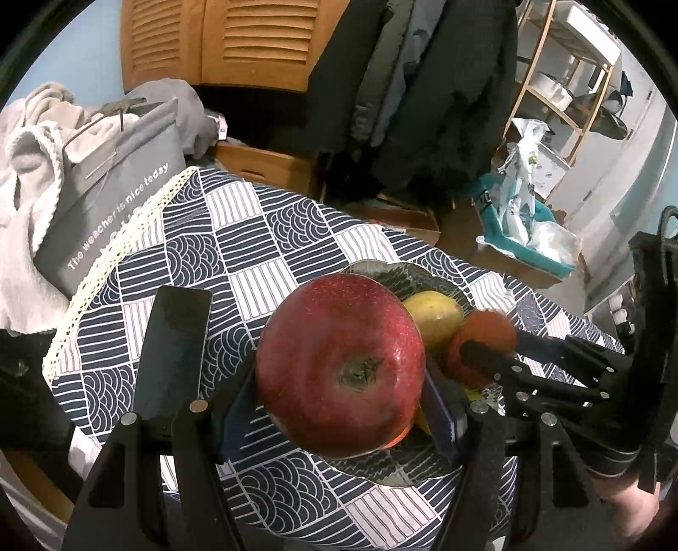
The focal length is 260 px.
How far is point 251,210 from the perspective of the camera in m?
0.34

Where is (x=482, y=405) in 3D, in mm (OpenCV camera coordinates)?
(49, 41, 71)

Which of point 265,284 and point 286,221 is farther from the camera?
point 286,221

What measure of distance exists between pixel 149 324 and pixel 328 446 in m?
0.26

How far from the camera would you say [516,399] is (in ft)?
0.29

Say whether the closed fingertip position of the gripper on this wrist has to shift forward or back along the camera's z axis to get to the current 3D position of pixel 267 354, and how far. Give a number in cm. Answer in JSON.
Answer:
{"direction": "back", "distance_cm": 5.2}

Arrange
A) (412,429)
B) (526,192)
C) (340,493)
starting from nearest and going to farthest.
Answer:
1. (340,493)
2. (412,429)
3. (526,192)

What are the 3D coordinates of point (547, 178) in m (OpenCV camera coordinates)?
(0.705, -0.360, 0.604)

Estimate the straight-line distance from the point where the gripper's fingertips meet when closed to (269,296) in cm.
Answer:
18.3

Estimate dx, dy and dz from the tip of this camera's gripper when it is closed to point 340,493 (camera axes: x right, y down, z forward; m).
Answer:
(0.003, 0.163, 0.059)

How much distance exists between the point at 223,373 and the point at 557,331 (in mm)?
544

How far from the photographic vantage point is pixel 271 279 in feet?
1.01

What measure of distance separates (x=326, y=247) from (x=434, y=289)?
5.86 inches

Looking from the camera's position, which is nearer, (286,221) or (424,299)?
(424,299)

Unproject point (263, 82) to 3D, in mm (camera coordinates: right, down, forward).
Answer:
(-188, -521, 494)

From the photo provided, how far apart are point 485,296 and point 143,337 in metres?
0.45

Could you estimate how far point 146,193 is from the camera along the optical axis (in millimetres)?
301

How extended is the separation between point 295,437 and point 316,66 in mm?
611

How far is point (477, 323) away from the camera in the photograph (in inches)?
6.33

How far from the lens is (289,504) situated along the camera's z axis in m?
0.17

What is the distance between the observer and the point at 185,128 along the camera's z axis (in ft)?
1.50

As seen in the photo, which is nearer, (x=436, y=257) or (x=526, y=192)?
(x=436, y=257)

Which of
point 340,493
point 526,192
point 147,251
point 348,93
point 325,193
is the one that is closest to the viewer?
point 340,493

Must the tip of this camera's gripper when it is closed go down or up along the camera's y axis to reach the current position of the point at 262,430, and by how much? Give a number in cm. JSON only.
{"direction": "down", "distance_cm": 10.2}

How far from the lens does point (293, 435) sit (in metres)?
0.07

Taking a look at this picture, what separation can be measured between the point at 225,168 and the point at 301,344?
85.1cm

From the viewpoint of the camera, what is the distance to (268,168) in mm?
722
